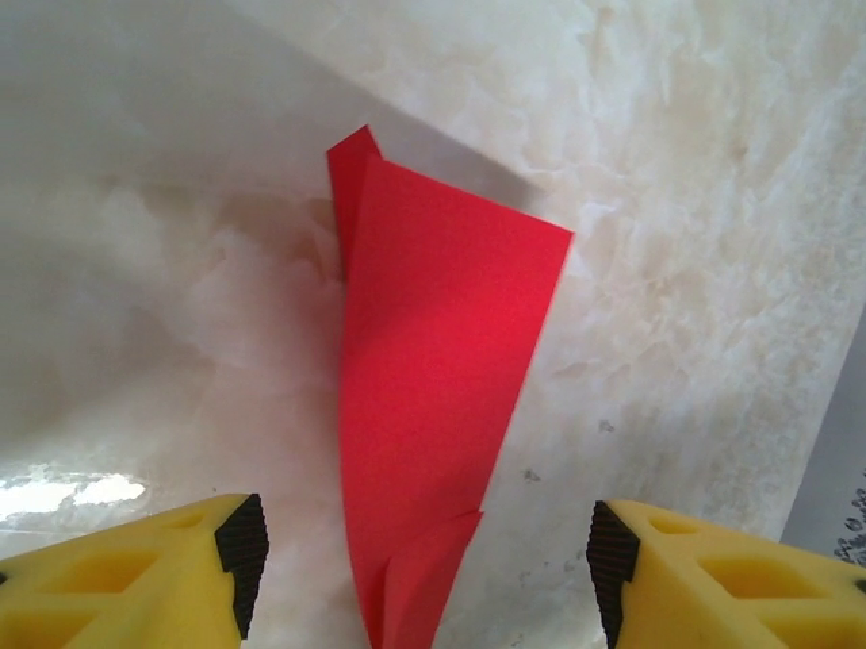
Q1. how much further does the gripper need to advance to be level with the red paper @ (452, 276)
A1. approximately 75 millimeters

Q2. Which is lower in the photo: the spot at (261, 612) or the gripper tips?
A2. the spot at (261, 612)

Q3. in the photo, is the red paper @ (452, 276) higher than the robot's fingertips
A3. yes

